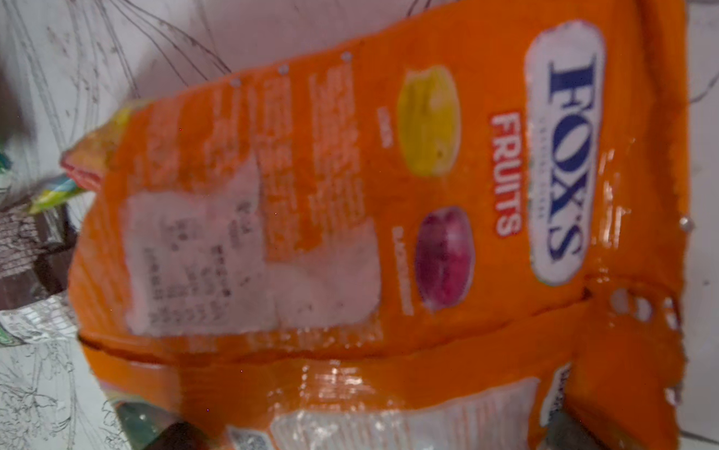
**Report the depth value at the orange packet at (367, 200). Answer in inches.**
~3 in.

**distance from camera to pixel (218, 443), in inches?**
~4 in.

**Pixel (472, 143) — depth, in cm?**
~6 cm.

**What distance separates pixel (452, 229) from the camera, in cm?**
~7 cm.

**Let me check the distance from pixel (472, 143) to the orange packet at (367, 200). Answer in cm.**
~2 cm.

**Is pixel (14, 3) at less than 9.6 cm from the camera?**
No.

